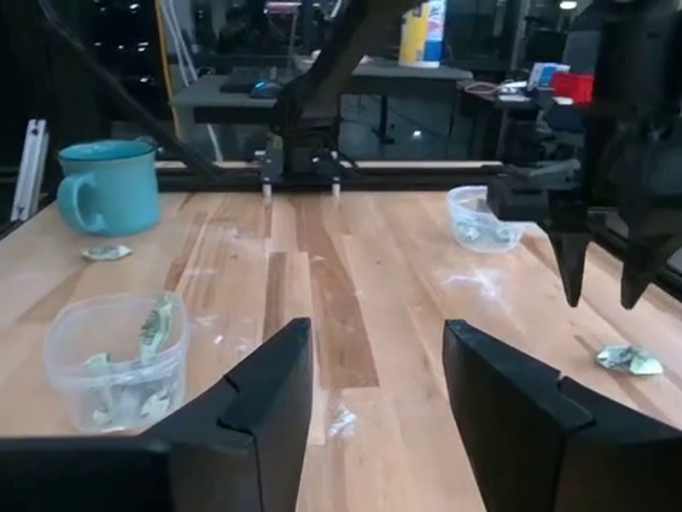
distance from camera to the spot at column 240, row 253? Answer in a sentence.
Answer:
In camera coordinates, the spot at column 240, row 253 has a depth of 528 millimetres.
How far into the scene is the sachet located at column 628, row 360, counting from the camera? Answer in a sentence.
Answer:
From the viewpoint of this photo, the sachet located at column 628, row 360 is 364 millimetres away.
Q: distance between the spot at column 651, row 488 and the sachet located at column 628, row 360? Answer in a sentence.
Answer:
Measured point to point, the spot at column 651, row 488 and the sachet located at column 628, row 360 are 380 millimetres apart.
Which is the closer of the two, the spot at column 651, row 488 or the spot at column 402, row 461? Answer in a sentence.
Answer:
The nearer to the camera, of the spot at column 651, row 488 and the spot at column 402, row 461, is the spot at column 651, row 488.
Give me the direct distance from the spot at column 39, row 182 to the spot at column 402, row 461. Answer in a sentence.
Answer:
Measured point to point, the spot at column 39, row 182 and the spot at column 402, row 461 are 617 millimetres apart.
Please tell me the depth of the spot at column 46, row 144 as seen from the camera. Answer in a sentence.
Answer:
The depth of the spot at column 46, row 144 is 634 millimetres.
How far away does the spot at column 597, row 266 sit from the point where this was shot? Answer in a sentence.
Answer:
The distance from the camera to the spot at column 597, row 266 is 523 millimetres.
